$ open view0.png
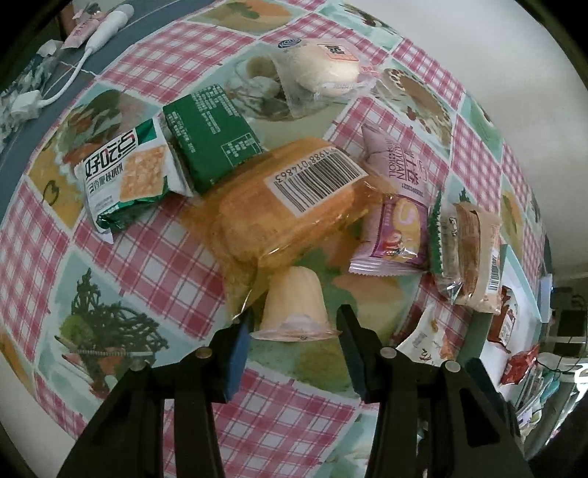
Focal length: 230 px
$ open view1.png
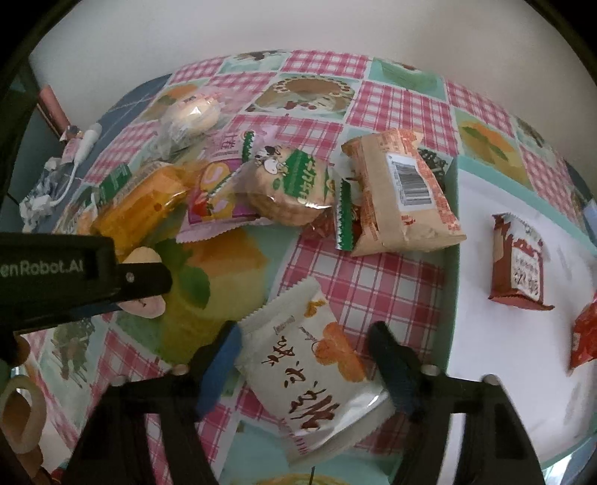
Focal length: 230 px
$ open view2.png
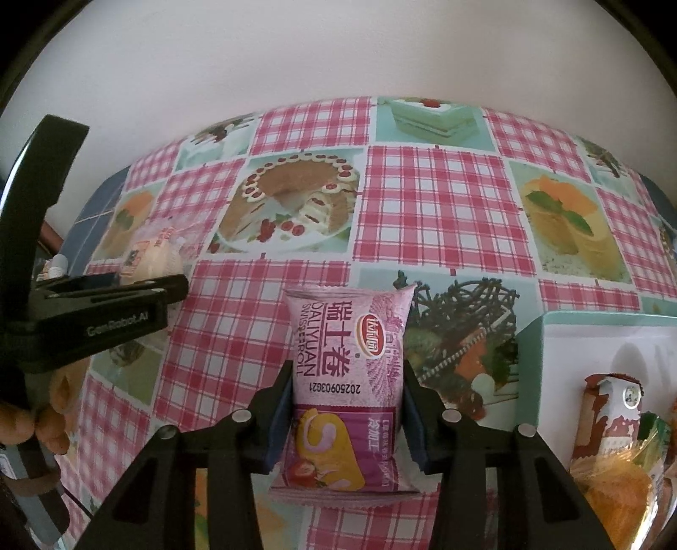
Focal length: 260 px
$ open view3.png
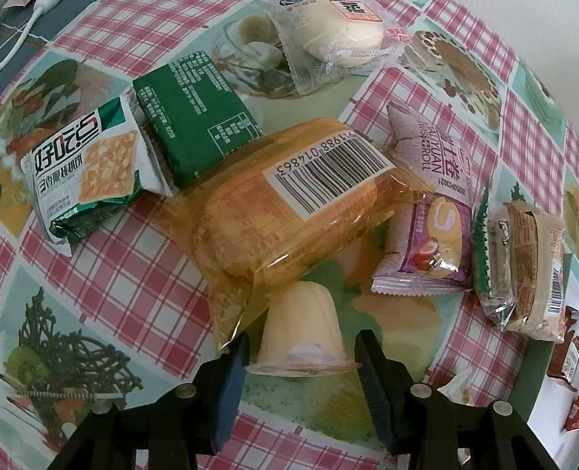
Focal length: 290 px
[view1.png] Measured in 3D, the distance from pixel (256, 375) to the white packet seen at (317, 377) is 3.0 cm.
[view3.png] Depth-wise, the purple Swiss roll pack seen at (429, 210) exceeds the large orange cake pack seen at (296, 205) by 2.5 cm.
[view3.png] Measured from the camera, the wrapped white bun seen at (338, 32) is 13.5 cm away.
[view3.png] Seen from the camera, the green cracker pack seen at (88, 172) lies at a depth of 10.0 cm.
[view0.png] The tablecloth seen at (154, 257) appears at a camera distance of 11.8 cm.
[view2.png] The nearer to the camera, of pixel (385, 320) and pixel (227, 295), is pixel (385, 320).
